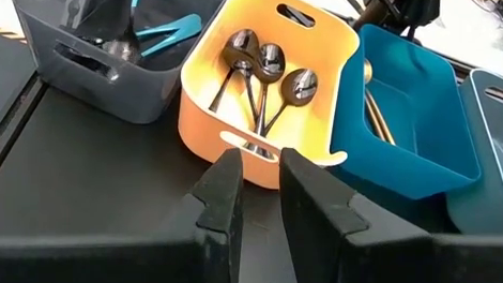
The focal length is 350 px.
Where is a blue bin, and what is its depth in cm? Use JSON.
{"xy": [425, 166], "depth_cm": 31.9}
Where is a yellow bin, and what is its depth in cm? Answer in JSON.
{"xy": [320, 45], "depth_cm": 40.1}
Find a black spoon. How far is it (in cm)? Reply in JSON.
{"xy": [240, 50], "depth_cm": 38.9}
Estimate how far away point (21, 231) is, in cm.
24.0
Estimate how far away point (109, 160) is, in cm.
29.1
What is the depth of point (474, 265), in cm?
3.6
